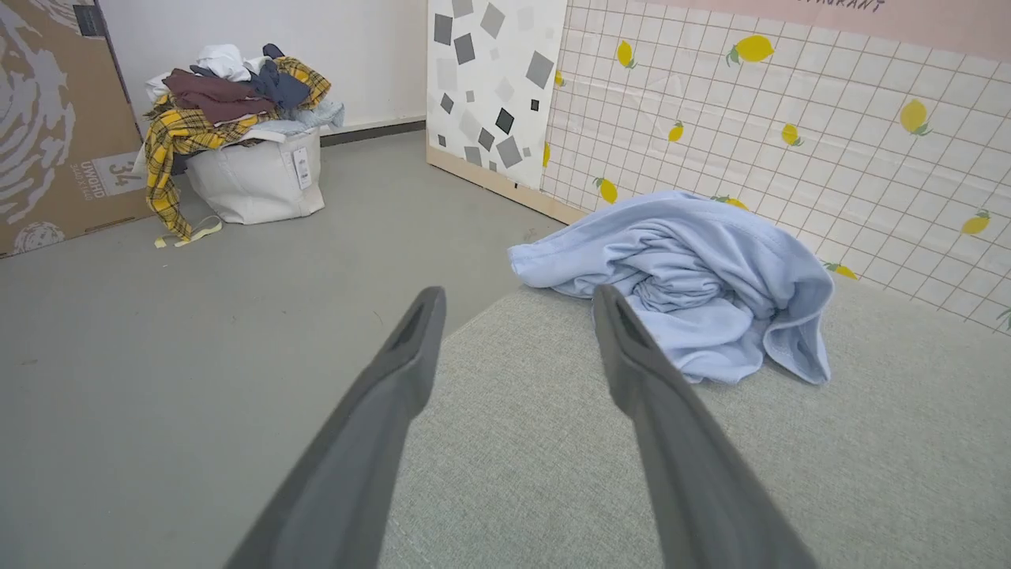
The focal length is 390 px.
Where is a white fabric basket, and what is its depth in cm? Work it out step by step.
Location: (243, 176)
Edge pixels: (198, 195), (319, 170)
Apparent size = √((319 - 198)² + (195 - 170)²) = 124 px
Real size ≈ 33.7 cm
Depth = focal length · real size / apparent size = 390 · 33.7 / 124 = 106.0 cm
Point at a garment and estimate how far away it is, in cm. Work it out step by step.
Location: (226, 99)
Edge pixels: (212, 122), (222, 79)
Apparent size = √((222 - 212)² + (122 - 79)²) = 44 px
Real size ≈ 10.4 cm
Depth = focal length · real size / apparent size = 390 · 10.4 / 44 = 92.2 cm
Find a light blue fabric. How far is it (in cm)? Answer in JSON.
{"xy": [724, 285], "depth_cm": 30.2}
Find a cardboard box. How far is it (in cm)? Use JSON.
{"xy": [72, 192], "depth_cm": 96.6}
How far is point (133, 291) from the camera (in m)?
0.863
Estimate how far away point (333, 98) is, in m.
1.598
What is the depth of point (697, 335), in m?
0.285
